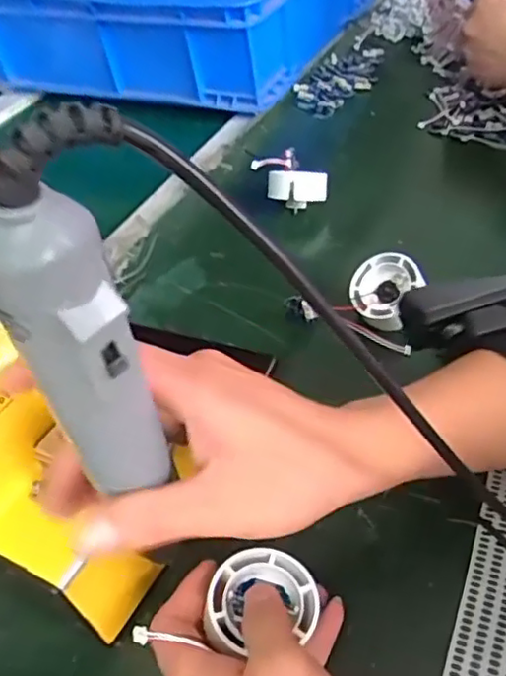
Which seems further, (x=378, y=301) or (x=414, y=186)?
(x=414, y=186)

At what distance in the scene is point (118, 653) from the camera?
0.32m

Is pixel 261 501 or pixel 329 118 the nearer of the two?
pixel 261 501

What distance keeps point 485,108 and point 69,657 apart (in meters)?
0.68

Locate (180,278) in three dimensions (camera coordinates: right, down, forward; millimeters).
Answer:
(-60, -49, 544)

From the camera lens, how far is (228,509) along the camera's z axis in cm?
23.5

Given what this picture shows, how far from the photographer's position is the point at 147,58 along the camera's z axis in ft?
2.50

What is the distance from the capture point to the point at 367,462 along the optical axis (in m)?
0.26

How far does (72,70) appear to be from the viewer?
841 millimetres

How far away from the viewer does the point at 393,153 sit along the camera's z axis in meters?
0.68

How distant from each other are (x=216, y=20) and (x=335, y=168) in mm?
198

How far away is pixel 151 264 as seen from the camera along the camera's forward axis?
0.56m

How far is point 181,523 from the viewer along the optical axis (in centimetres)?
23.2

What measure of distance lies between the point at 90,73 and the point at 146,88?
0.08m

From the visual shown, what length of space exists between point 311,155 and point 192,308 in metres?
0.26

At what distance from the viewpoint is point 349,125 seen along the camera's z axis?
0.72 m

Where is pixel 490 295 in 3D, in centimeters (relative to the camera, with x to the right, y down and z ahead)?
(13.0, -2.2, 32.6)

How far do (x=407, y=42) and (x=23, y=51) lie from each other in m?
0.51

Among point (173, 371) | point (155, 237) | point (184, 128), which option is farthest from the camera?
point (184, 128)

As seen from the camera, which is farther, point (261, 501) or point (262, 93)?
point (262, 93)

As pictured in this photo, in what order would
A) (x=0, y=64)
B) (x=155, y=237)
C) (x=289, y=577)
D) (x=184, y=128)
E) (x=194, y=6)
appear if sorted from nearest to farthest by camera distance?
(x=289, y=577)
(x=155, y=237)
(x=194, y=6)
(x=184, y=128)
(x=0, y=64)

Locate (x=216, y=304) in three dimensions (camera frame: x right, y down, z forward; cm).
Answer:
(-2.8, -2.6, 51.5)

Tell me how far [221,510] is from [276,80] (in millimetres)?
645
